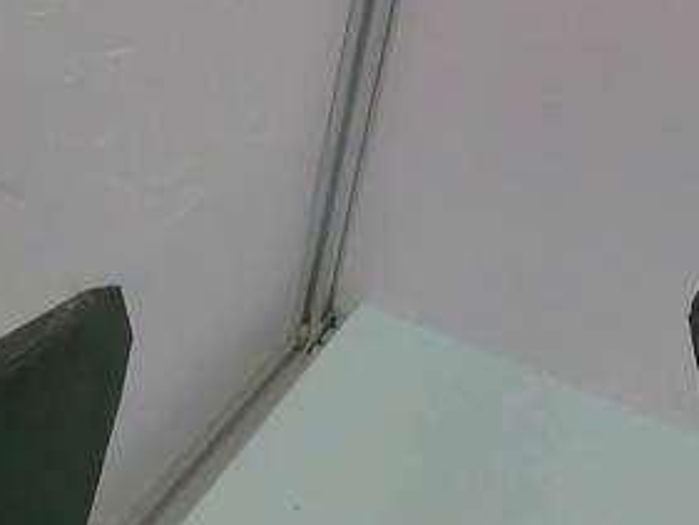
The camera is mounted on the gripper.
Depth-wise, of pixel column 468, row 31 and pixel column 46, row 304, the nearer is pixel column 46, row 304.
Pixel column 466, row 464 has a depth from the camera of 0.767 meters.
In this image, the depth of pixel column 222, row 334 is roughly 0.756 meters.
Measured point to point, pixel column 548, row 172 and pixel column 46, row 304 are 0.426 meters apart.
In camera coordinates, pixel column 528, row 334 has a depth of 0.859 meters.
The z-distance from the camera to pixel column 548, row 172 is 0.784 meters.
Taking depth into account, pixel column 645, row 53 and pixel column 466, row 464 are 0.344 meters apart.
